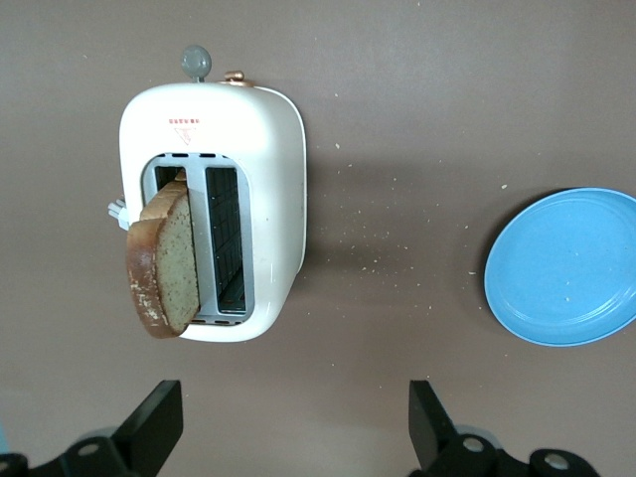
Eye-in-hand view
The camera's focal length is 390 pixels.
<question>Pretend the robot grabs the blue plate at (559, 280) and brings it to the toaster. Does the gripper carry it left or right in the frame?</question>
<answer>Left</answer>
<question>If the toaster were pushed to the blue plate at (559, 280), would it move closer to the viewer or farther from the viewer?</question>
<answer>Farther</answer>
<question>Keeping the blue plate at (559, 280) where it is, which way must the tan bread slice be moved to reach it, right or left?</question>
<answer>Right</answer>
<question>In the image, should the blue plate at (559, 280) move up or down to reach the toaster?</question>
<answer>Up</answer>
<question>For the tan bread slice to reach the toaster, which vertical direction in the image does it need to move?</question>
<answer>Up</answer>
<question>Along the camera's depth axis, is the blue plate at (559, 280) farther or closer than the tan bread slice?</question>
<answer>Farther</answer>
